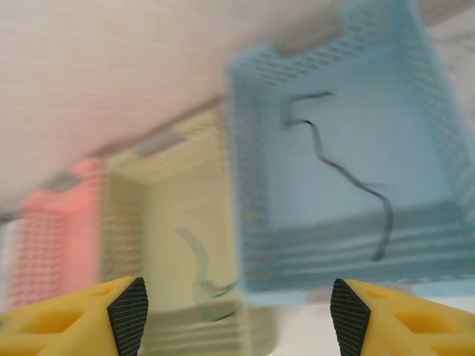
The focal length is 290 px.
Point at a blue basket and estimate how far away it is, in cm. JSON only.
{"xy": [391, 124], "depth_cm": 32.9}
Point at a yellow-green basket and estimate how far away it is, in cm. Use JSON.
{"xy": [167, 229], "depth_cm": 45.0}
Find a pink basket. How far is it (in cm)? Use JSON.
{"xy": [55, 262], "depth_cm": 54.0}
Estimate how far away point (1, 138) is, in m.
0.47
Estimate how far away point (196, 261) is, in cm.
40.6
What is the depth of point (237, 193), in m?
0.32
